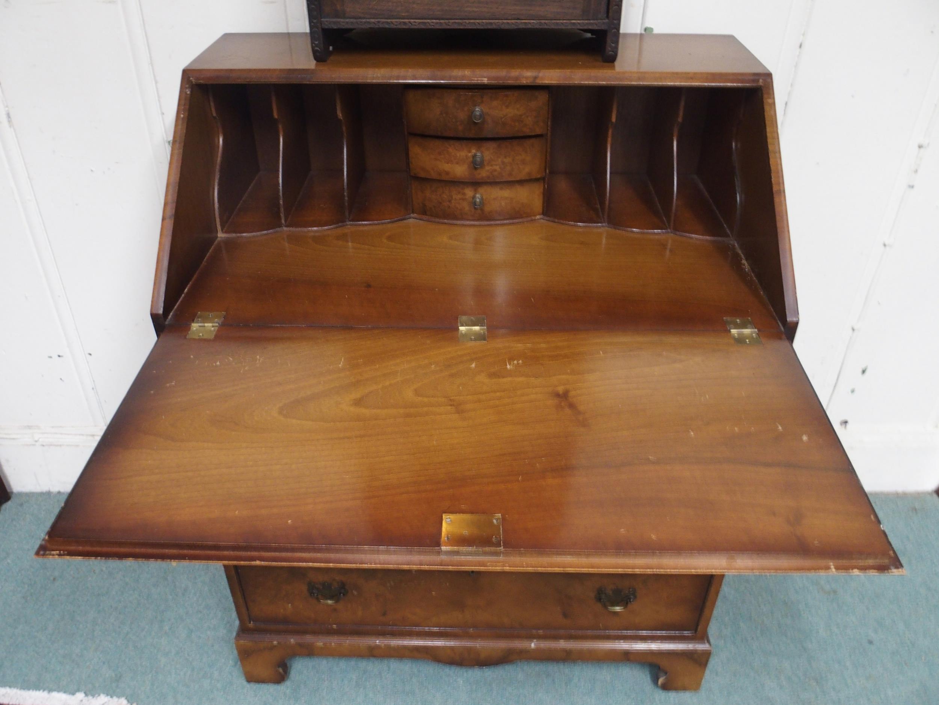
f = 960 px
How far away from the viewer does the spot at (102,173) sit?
1.55 metres

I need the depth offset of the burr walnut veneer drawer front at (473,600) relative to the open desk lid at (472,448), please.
0.26 metres

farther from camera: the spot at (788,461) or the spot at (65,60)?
the spot at (65,60)

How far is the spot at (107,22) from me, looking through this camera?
1.43 metres

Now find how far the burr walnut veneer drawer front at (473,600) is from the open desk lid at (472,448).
0.35 metres

